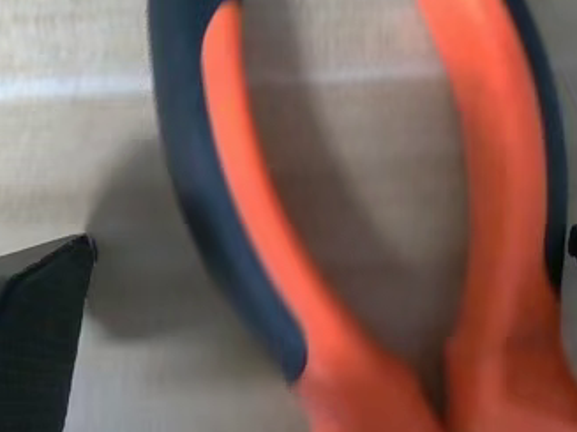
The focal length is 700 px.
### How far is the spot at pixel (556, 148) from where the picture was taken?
101 mm.

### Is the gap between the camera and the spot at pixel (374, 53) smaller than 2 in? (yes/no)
No.

